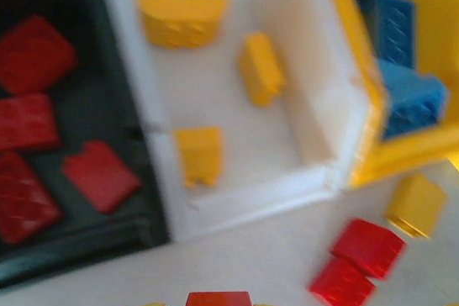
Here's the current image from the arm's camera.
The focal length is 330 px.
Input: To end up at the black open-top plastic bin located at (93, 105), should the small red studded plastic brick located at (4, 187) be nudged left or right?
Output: Right
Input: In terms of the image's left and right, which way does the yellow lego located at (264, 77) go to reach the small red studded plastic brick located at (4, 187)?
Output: Left
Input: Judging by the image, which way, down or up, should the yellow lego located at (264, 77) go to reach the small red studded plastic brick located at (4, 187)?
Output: Down
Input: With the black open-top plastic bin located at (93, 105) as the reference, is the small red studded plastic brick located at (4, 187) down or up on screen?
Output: Down
